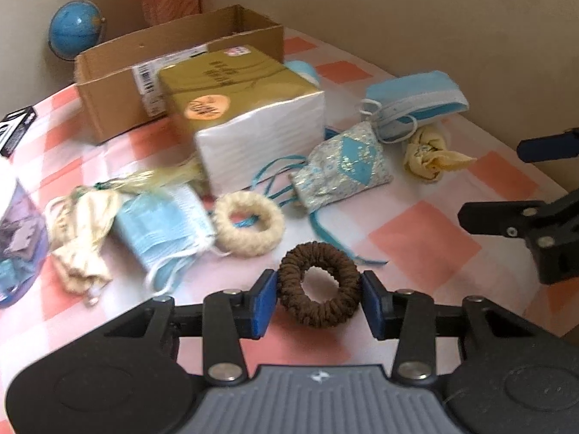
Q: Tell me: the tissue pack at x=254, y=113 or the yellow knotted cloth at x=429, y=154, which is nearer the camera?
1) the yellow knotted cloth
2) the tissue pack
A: 2) the tissue pack
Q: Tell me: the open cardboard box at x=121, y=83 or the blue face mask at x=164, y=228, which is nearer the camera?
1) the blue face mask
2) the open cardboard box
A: 1) the blue face mask
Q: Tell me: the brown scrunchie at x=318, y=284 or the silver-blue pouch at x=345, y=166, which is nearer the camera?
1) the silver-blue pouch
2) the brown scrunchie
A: 2) the brown scrunchie
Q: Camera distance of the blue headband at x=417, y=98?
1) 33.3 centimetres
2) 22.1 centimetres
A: 2) 22.1 centimetres
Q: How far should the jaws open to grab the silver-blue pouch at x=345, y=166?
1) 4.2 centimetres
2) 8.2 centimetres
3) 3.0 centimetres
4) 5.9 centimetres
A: 1) 4.2 centimetres
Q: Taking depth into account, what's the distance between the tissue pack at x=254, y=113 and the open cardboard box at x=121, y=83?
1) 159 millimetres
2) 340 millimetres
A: 1) 159 millimetres
